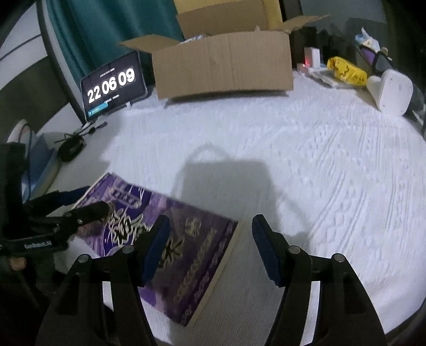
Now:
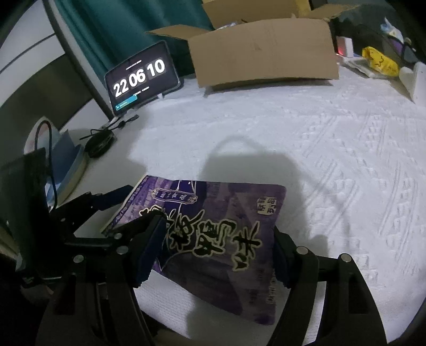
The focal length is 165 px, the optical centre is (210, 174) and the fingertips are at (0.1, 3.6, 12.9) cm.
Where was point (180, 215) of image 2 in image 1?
[125, 215]
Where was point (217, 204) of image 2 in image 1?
[154, 213]
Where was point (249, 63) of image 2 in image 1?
[204, 76]
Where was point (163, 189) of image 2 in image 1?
[118, 189]
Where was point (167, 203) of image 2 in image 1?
[118, 202]
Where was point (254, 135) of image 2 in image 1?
[194, 146]
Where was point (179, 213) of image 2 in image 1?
[124, 213]
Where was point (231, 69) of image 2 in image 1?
[189, 82]
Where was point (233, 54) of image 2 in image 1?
[191, 68]
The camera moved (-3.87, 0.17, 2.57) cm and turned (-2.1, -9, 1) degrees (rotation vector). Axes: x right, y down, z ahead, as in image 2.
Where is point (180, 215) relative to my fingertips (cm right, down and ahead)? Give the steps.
Match in image 1: (125, 215)
Lens distortion: too large to triangulate
Depth by eye: about 13.8 cm
Right of the camera = (x - centre x) * depth / focal length = (180 - 210) * 13.8 / 165 = -2.5 cm
Down from the camera = (y - centre y) * depth / focal length = (215 - 174) * 13.8 / 165 = 3.4 cm
Offset = (right, down, depth) - fingertips = (-2.5, 3.4, 13.8) - (0.1, 3.6, 12.9) = (-2.6, -0.2, 0.9) cm
If I closed now, would that point be between the fingertips? maybe
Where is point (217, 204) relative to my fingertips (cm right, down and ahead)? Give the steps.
Match in image 1: (154, 213)
Lens distortion: too large to triangulate
Depth by eye: about 13.2 cm
Right of the camera = (x - centre x) * depth / focal length = (217 - 210) * 13.2 / 165 = 0.6 cm
Down from the camera = (y - centre y) * depth / focal length = (204 - 174) * 13.2 / 165 = 2.4 cm
Offset = (right, down, depth) - fingertips = (0.6, 2.4, 13.2) - (0.1, 3.6, 12.9) = (0.5, -1.2, 0.3) cm
If I closed now, would that point be between the fingertips? maybe
